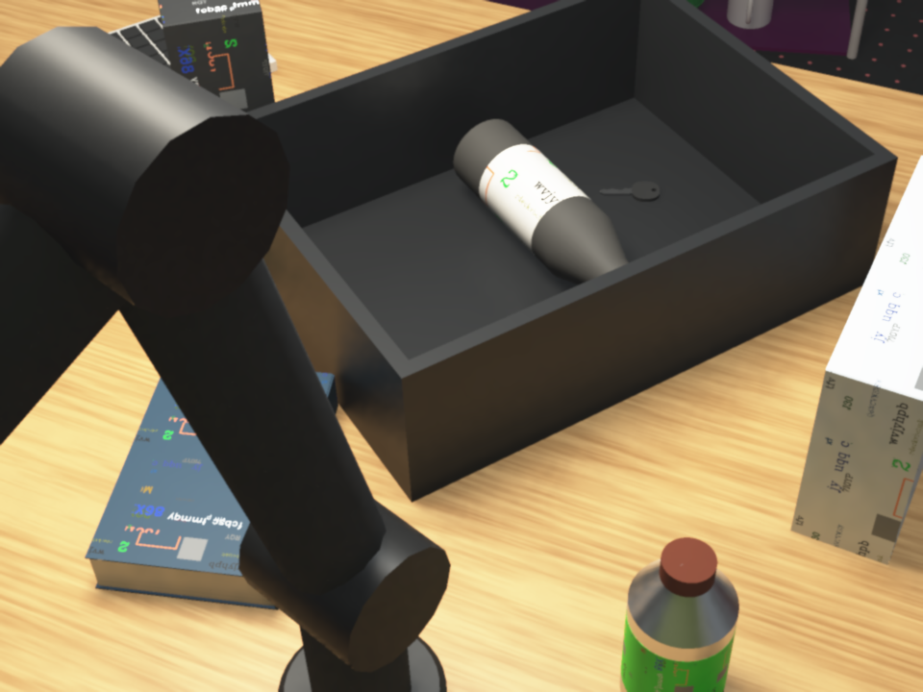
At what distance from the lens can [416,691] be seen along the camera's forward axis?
81.8cm

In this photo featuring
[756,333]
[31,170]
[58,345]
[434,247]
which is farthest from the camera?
[434,247]

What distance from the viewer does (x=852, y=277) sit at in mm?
1080

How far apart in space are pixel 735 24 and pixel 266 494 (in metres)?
2.203

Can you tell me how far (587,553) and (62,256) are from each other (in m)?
0.519

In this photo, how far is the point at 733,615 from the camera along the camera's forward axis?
783mm

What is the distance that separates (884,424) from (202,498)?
16.68 inches

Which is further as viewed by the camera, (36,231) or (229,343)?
(229,343)

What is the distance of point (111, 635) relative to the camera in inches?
35.11

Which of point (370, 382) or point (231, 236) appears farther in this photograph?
point (370, 382)

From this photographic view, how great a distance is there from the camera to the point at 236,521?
911 millimetres

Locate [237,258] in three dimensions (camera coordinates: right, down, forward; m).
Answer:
(-0.077, -0.030, 0.496)

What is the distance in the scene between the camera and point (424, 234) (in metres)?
1.147

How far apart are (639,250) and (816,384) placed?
0.602 feet

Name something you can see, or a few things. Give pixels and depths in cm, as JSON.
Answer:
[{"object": "bottle", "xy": [537, 203], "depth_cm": 108.4}]

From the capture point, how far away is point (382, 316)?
1.082 metres

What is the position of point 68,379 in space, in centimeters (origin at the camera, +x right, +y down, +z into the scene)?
(-28.6, 2.4, 104.9)

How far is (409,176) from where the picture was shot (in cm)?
118.3
